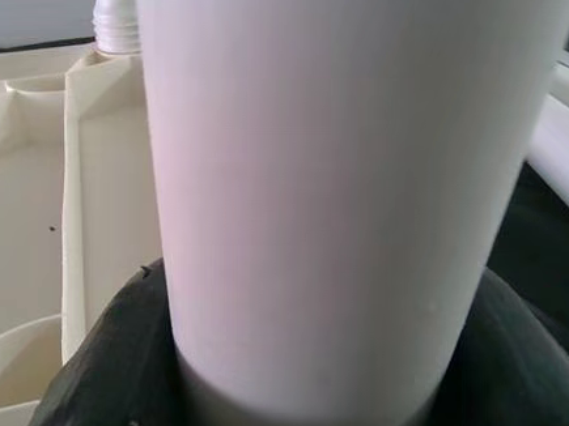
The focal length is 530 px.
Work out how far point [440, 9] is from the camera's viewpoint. roughly 0.048 metres
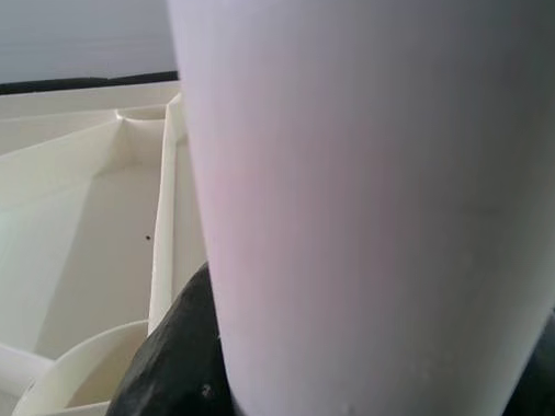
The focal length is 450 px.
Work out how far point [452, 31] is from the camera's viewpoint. roughly 0.040 metres
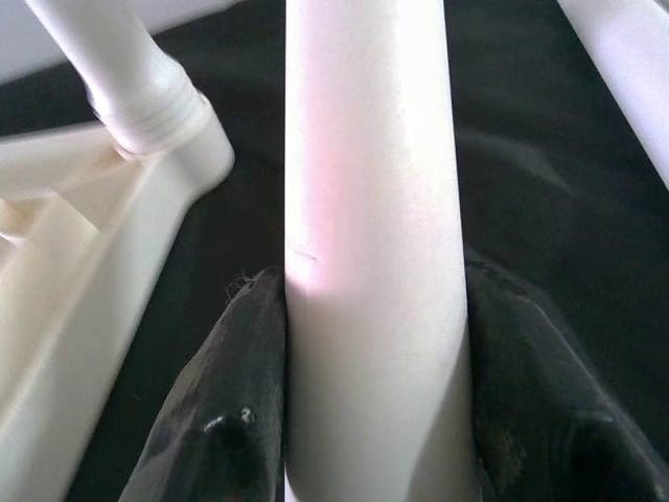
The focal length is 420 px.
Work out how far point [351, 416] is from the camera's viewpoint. roughly 0.068 metres
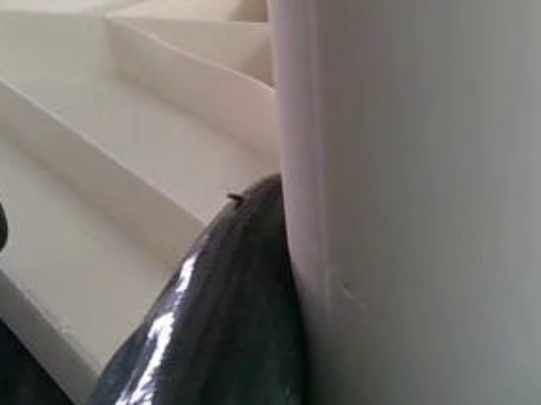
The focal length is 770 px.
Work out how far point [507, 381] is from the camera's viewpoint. roughly 0.062 metres
